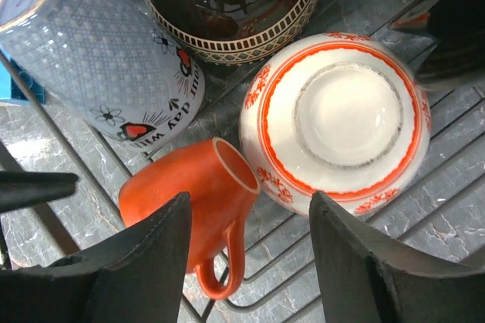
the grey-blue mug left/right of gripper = left
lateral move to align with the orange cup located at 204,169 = left: 0.02 meters
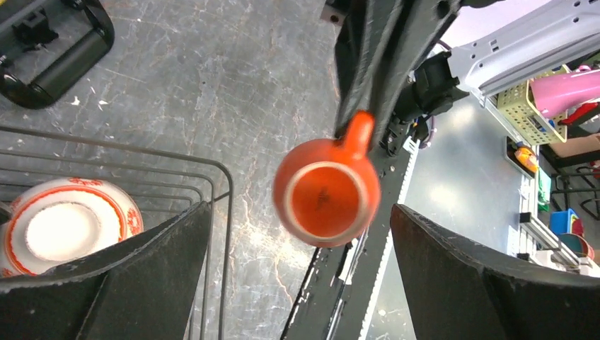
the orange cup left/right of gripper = right
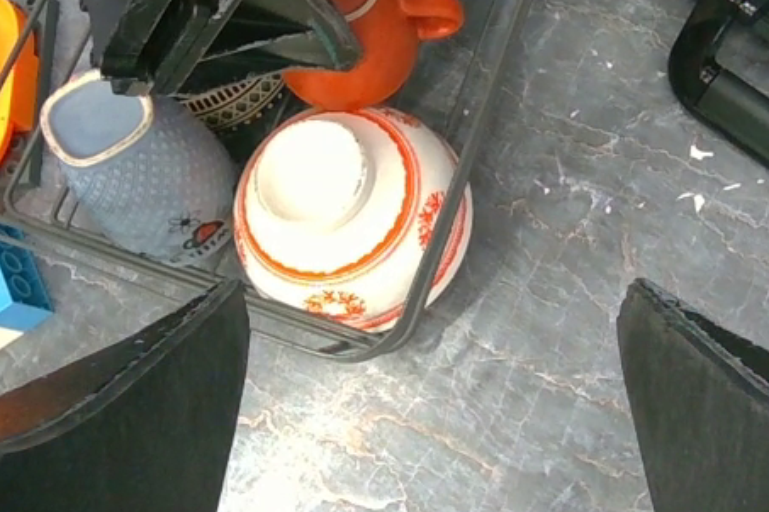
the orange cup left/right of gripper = left
